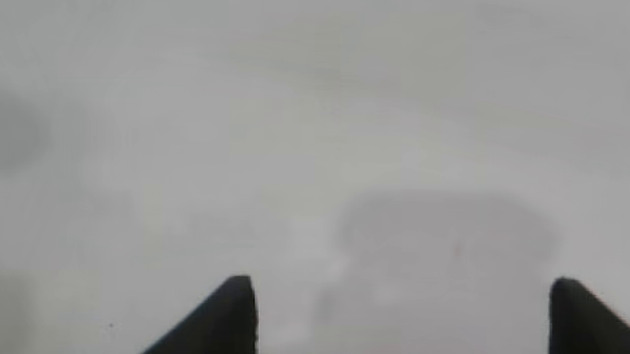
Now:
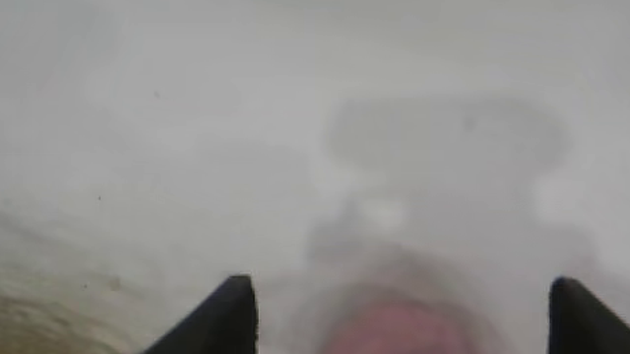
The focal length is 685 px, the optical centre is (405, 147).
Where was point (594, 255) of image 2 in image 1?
out of view
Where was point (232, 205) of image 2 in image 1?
hidden
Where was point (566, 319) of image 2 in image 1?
on the gripper
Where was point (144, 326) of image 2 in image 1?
out of view
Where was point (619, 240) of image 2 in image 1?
out of view
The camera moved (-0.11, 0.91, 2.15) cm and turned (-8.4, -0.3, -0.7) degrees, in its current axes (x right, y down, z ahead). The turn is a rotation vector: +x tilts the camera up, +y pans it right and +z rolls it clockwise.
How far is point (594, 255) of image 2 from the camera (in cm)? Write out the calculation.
Match in image 1: out of view, so can't triangulate
Depth by eye ≈ 23.5 cm
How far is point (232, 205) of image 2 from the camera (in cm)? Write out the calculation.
Match in image 1: hidden, so can't triangulate
Depth by eye ≈ 24.5 cm
